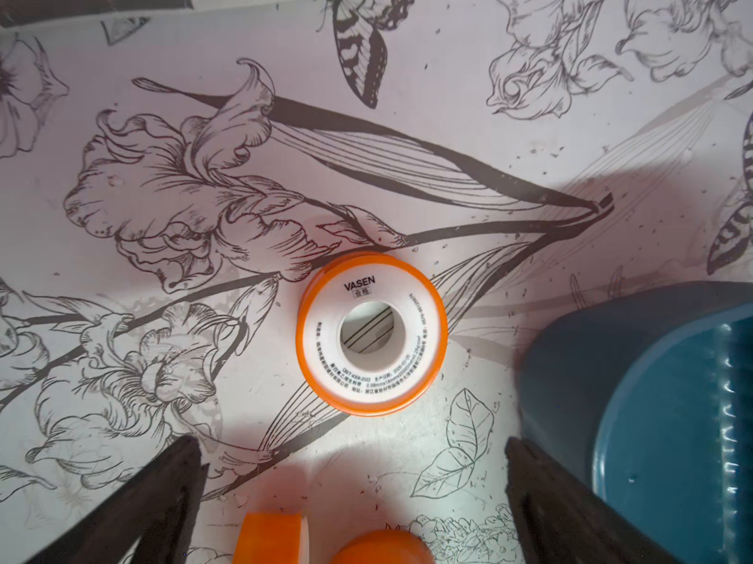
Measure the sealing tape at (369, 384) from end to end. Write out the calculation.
True size ≈ 7.0 cm
Edges: (360, 415), (383, 254)
Apparent size = sqrt((383 - 360)^2 + (415 - 254)^2) = 163 px
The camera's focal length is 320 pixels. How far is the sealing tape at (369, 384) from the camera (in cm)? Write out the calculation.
Depth = focal length * true size / apparent size = 320 * 7.0 / 163 = 13.7 cm
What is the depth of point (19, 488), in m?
0.153
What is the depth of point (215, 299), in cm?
15.5
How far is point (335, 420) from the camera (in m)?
0.170
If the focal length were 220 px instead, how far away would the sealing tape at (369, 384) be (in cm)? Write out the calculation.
Depth = focal length * true size / apparent size = 220 * 7.0 / 163 = 9.4 cm
